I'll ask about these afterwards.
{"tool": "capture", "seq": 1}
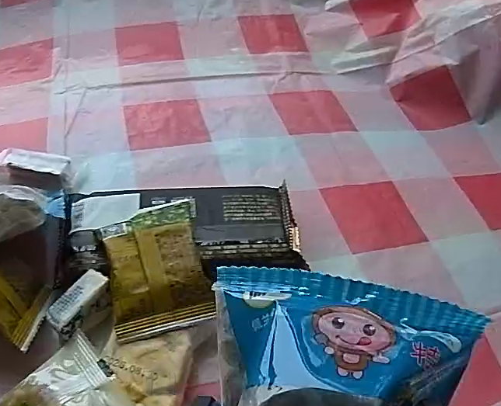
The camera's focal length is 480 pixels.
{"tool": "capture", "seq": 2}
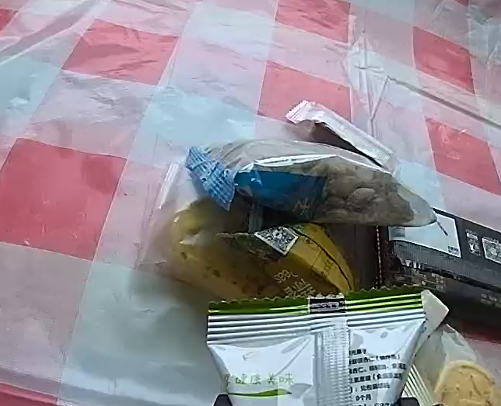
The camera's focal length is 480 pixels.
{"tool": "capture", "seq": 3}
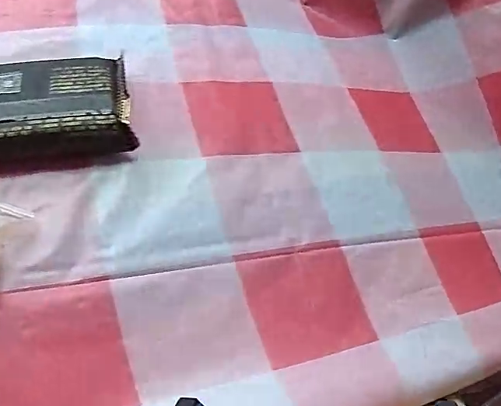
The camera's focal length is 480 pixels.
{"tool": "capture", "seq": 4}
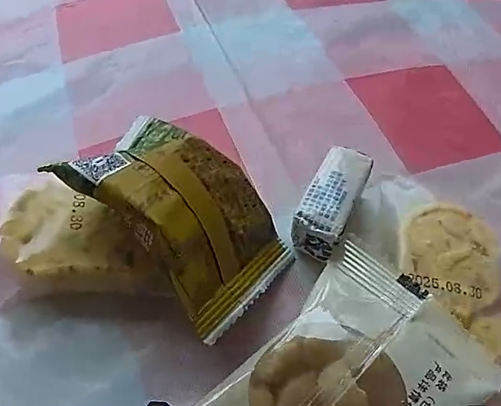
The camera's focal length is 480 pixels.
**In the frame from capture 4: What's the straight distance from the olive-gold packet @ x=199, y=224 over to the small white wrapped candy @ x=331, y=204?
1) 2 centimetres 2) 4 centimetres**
2) 4 centimetres

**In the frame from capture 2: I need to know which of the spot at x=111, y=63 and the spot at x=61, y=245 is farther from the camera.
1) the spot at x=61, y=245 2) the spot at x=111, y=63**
2) the spot at x=111, y=63

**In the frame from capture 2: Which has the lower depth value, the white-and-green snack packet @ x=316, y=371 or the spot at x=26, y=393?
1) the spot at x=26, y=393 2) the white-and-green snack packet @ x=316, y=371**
2) the white-and-green snack packet @ x=316, y=371

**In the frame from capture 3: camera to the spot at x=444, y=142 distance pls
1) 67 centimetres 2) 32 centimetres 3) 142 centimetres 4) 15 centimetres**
2) 32 centimetres

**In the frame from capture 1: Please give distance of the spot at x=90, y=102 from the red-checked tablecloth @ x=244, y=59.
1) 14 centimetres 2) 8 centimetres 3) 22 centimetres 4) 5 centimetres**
1) 14 centimetres

